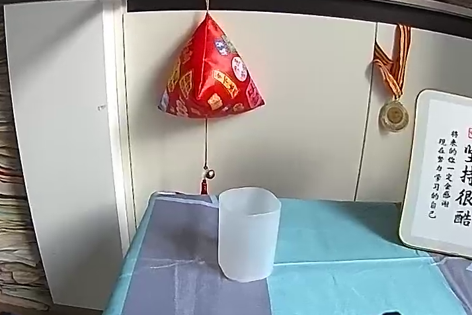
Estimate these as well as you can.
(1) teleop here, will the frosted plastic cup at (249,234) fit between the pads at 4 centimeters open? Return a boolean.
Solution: False
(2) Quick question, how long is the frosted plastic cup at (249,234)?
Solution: 12 centimeters
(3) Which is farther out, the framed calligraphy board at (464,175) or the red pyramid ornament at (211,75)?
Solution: The red pyramid ornament
